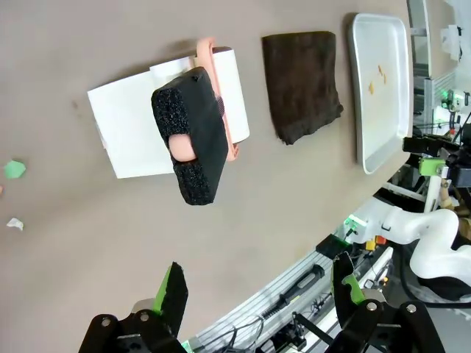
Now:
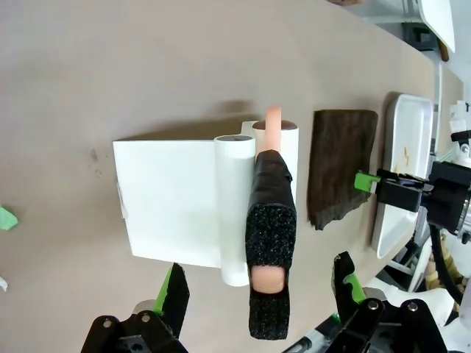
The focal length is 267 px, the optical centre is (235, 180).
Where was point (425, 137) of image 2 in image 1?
[402, 55]
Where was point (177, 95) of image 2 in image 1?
[130, 46]
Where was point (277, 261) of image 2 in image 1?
[180, 129]
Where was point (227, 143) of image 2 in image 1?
[157, 67]
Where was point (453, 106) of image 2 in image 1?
[444, 30]
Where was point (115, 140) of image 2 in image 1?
[89, 89]
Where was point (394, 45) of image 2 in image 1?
out of view
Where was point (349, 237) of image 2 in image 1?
[329, 153]
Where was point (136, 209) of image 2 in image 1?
[112, 138]
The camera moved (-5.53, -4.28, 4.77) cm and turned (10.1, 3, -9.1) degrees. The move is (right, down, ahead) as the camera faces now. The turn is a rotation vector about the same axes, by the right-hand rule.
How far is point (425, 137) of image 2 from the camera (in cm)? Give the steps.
In image 1: (402, 55)
Lens distortion: too large to triangulate
Estimated depth ≈ 59.6 cm
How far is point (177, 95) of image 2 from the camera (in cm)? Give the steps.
In image 1: (130, 46)
Lens distortion: too large to triangulate
Estimated depth ≈ 21.5 cm
